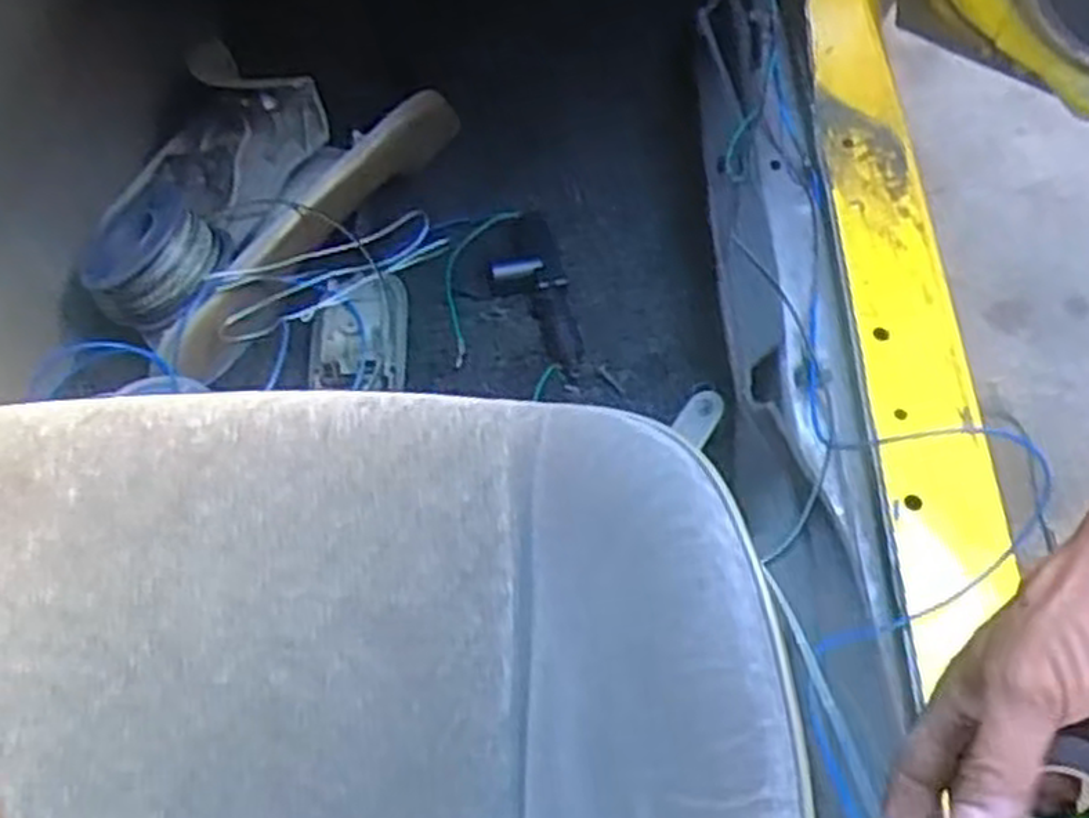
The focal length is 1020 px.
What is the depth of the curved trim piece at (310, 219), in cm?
81.8
